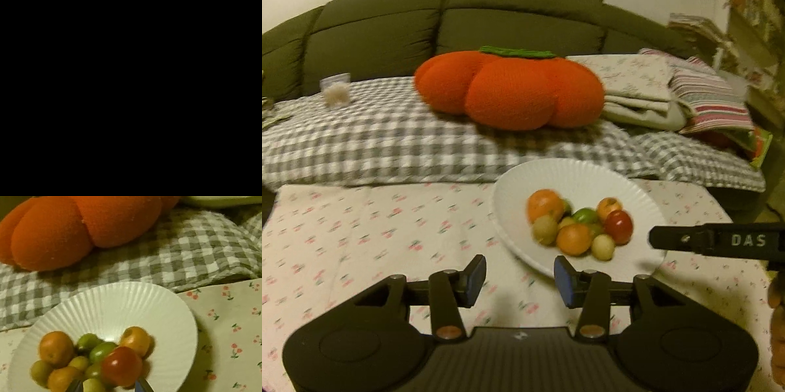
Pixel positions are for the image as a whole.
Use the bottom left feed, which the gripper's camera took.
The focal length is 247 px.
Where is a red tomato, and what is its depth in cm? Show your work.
Location: (121, 365)
Edge pixels: (110, 382), (135, 352)
Size in pixels = √((135 - 110)² + (382 - 352)²) = 39 px
Actual size ≈ 3.7 cm
Depth = focal length · actual size / size in pixels = 247 · 3.7 / 39 = 23.4 cm
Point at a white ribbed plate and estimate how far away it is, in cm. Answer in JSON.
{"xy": [109, 302], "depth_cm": 31.6}
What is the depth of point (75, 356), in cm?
27.5
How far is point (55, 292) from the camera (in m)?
0.367
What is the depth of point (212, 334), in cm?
25.9
